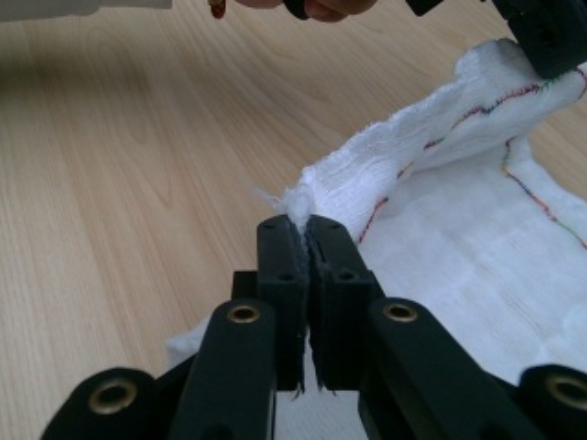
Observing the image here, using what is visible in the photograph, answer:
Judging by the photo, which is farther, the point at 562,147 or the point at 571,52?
the point at 562,147

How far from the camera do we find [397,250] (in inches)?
8.45

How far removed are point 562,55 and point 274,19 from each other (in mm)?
220

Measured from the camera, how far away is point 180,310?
17.5 cm

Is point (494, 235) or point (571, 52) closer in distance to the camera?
point (571, 52)

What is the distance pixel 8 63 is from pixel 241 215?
0.623ft

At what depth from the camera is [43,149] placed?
0.211m

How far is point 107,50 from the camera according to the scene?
270 millimetres

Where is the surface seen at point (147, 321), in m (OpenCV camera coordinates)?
(-0.064, 0.044, 0.169)

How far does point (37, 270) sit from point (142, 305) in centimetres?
5.1

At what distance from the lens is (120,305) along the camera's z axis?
0.171m

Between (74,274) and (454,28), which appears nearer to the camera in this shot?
(74,274)

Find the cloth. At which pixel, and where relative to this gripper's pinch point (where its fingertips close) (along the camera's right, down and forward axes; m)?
(474, 255), offset (0.096, 0.013, 0.108)

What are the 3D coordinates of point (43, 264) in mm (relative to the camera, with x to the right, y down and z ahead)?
(-115, 21, 174)

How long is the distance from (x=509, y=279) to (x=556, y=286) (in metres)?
0.027

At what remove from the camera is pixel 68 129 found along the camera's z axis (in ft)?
0.732

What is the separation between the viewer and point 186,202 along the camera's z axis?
20.9 centimetres

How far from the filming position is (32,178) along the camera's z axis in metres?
0.199
